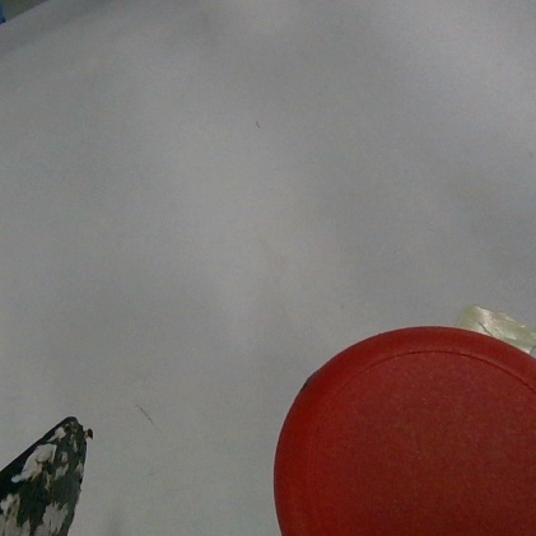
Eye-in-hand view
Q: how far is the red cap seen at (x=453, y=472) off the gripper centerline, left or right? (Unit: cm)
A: 1.7 centimetres to the right.
